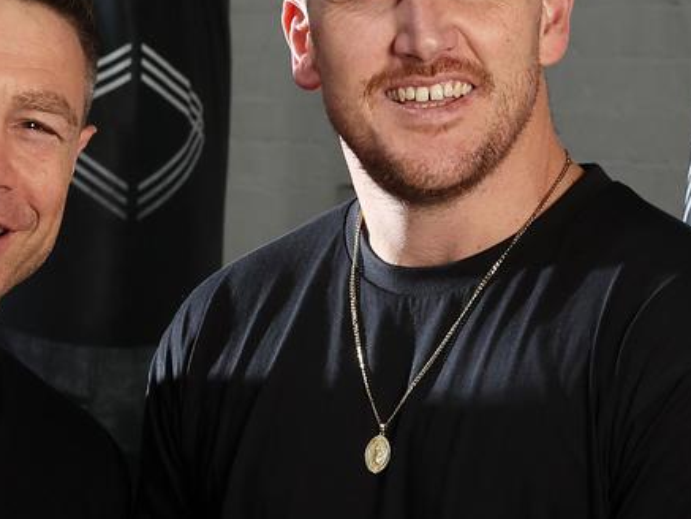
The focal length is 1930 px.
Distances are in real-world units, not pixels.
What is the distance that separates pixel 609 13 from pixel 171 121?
870 mm

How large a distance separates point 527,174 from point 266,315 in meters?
0.27

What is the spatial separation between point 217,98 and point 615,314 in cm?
144

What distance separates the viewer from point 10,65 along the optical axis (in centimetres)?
167

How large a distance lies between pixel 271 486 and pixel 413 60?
37cm

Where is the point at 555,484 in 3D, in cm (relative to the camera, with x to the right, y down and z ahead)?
(16, 17, 152)

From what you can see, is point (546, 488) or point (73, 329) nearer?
point (546, 488)

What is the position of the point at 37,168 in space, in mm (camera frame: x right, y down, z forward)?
(-271, -80, 1687)

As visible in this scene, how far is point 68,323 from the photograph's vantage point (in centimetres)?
270

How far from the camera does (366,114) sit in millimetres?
1618

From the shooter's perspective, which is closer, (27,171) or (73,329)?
(27,171)

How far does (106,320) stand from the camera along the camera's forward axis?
8.94ft

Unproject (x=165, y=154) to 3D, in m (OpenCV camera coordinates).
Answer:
(-0.26, -0.15, 2.78)

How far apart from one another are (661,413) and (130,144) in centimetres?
140

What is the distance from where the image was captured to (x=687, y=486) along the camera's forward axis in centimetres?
146

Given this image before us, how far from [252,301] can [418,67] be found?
0.30 metres

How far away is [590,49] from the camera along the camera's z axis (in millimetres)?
3313

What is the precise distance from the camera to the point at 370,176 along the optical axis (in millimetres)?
1637

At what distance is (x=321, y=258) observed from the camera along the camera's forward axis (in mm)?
1753

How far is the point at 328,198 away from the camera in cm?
380

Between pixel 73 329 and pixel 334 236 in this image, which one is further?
pixel 73 329
